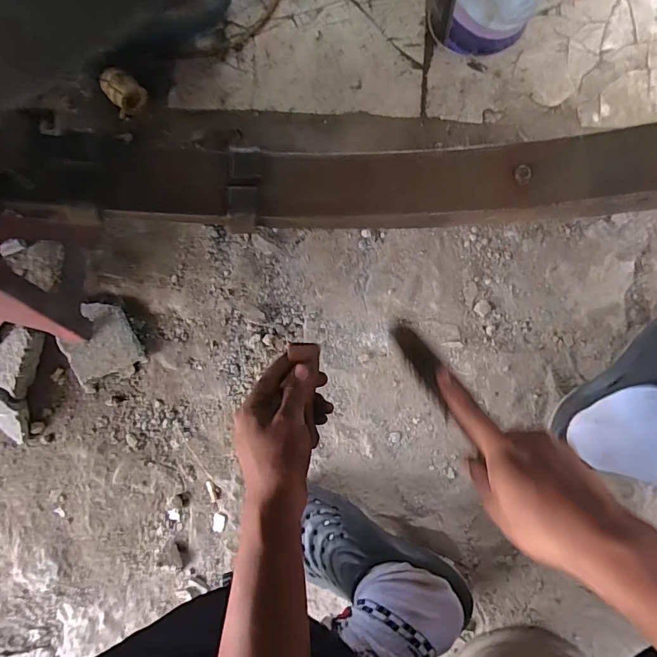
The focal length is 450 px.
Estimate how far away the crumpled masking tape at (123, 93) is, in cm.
71.0
